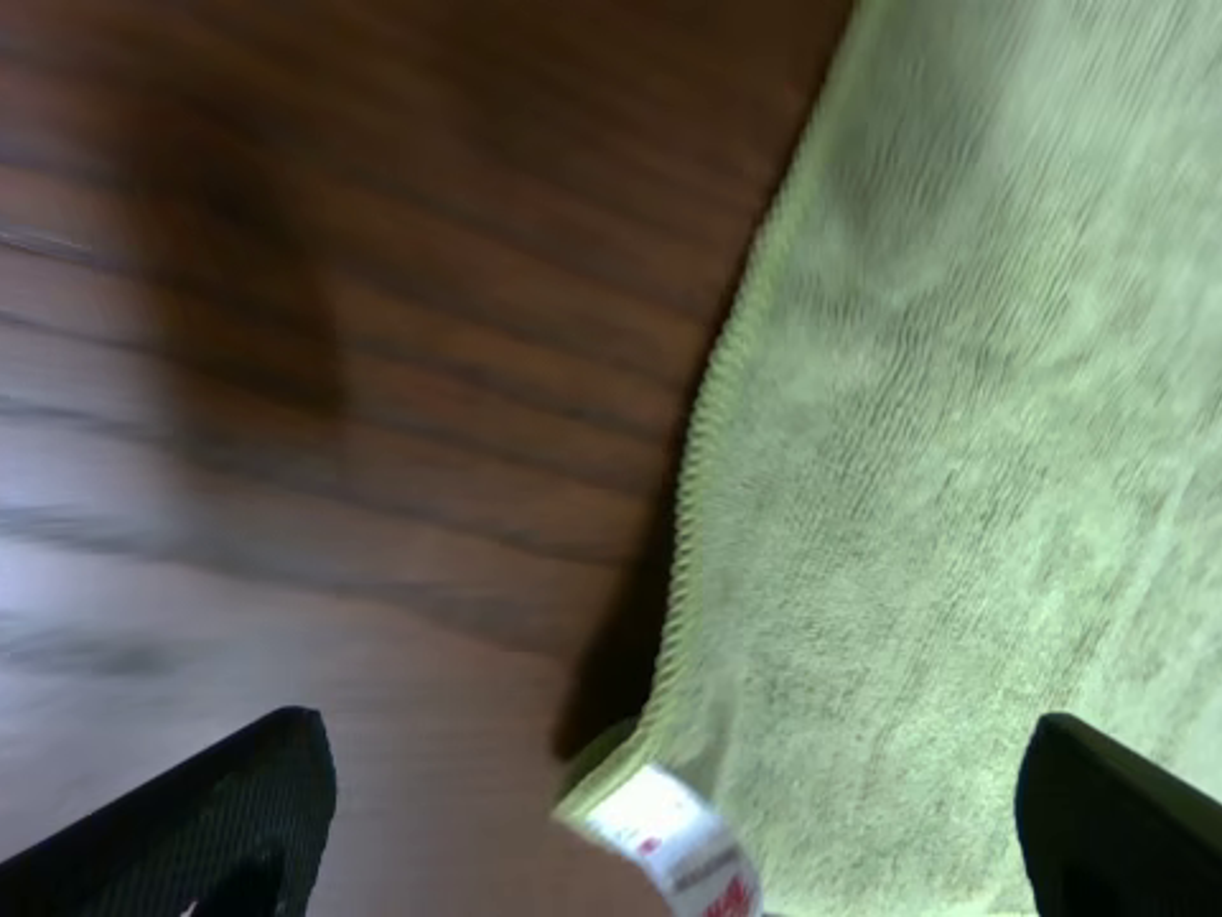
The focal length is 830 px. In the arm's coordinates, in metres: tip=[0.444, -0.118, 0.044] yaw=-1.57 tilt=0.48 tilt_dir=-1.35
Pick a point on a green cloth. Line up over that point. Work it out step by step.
Green cloth: at (1095, 370)
Spot straight below the gripper: (518, 556)
Offset right in the image ~ 0.134 m
Offset up in the image ~ 0.020 m
Image right, in the arm's axes = (cos(yaw), sin(yaw)) = (cos(-1.57), sin(-1.57)) = (0.001, -1.000)
Image up, in the arm's axes = (-sin(yaw), cos(yaw)) = (1.000, 0.001)
Move = offset right * image right + offset up * image up = 0.134 * (0.001, -1.000) + 0.020 * (1.000, 0.001) = (0.020, -0.134) m
Goal = tip + move = (0.444, -0.118) + (0.020, -0.134) = (0.464, -0.252) m
Distance to move = sqrt(0.020**2 + (-0.134)**2) = 0.135 m
Lined up before the move (within 0.02 m)? 0.135 >= 0.02, so no
